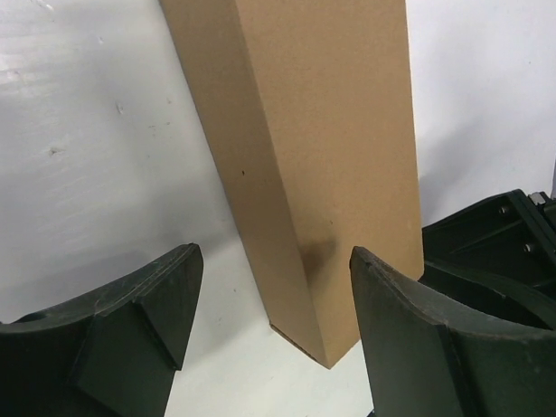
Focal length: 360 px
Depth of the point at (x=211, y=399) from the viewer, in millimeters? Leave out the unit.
202
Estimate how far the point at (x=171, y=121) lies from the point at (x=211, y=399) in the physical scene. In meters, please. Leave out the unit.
0.155
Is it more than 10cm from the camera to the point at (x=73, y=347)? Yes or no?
No
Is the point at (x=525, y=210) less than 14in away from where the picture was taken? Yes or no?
Yes
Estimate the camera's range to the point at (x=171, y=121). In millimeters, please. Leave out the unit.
154
